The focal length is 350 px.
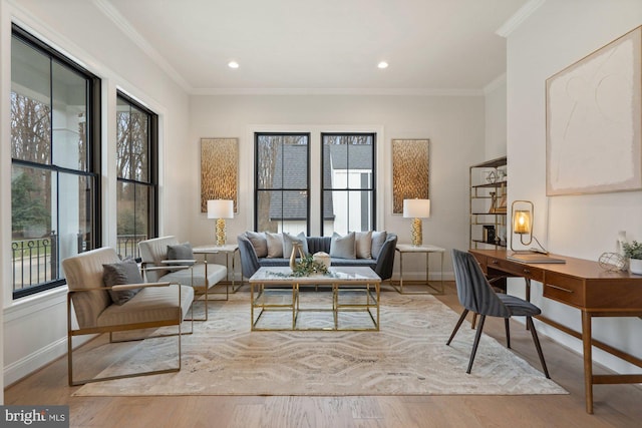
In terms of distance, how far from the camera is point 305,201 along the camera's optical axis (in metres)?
5.74

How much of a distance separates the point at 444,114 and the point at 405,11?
2.56m

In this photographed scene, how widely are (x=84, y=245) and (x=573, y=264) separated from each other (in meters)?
4.15

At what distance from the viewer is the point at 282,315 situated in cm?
385

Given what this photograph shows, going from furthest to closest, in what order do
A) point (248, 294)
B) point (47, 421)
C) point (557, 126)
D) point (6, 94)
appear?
point (248, 294), point (557, 126), point (6, 94), point (47, 421)

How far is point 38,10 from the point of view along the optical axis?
8.50ft

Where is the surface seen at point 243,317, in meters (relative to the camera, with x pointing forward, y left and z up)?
(3.78, 0.84, -1.12)

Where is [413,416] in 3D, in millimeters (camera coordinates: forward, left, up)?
(2043, -544, -1188)

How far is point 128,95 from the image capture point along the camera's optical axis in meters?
3.93

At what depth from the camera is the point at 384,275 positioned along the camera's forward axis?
4781 mm

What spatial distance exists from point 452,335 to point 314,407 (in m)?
1.42

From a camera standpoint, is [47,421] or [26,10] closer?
[47,421]

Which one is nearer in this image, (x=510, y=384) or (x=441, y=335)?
(x=510, y=384)

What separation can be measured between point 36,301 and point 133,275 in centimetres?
65

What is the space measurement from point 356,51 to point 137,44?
8.33 feet

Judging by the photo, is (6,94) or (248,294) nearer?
(6,94)

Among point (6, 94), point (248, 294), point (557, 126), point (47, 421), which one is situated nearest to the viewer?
point (47, 421)

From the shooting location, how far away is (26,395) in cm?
224

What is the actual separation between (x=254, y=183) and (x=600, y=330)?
4.61 metres

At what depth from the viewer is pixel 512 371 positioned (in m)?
2.56

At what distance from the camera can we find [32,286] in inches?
106

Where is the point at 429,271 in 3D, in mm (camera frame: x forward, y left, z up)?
(5598, -1748, -918)

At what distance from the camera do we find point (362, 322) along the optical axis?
11.8 ft
